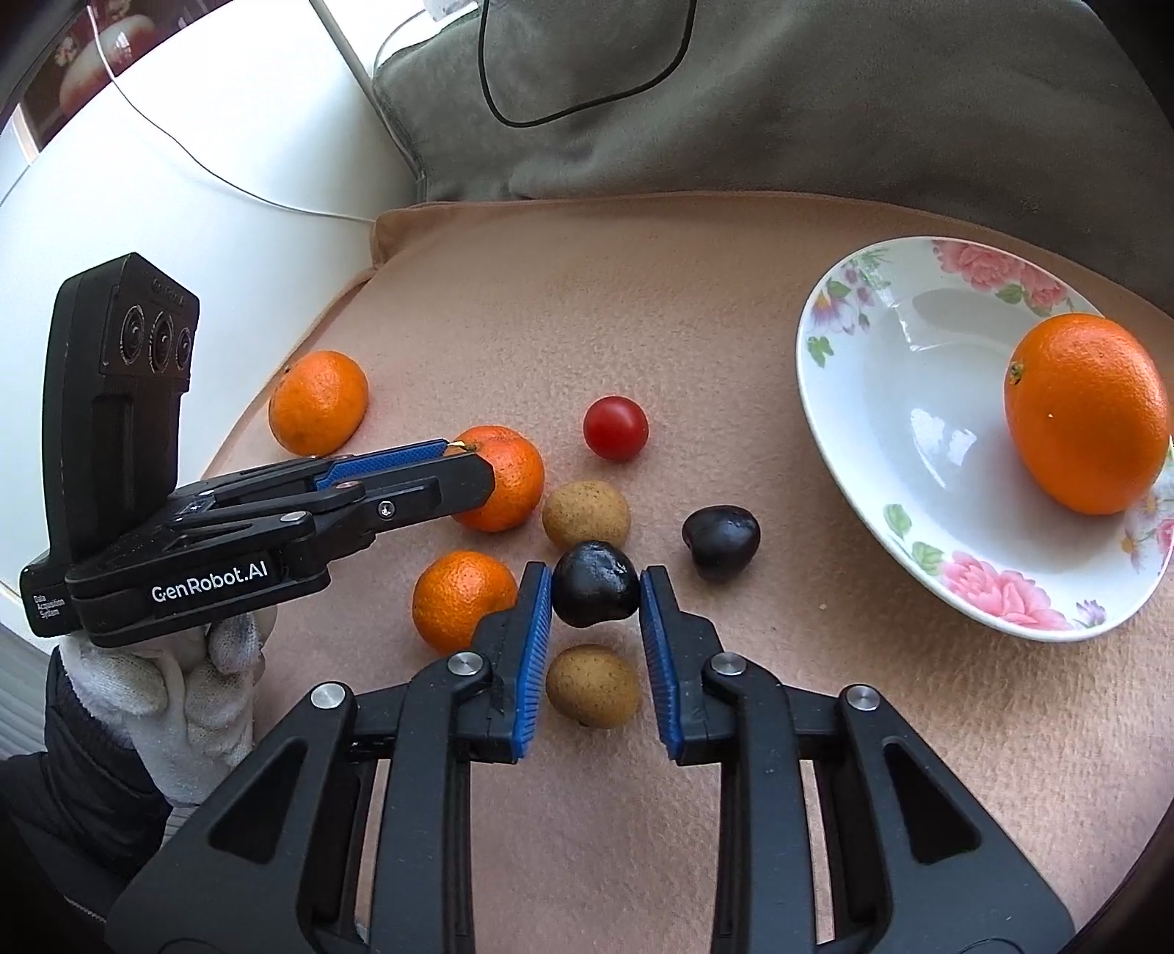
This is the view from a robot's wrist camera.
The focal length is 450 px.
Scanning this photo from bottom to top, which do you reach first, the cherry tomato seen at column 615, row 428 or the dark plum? the dark plum
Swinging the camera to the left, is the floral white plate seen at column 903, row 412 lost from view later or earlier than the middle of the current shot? earlier
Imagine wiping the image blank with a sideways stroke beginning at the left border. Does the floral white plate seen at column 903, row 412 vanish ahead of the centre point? no
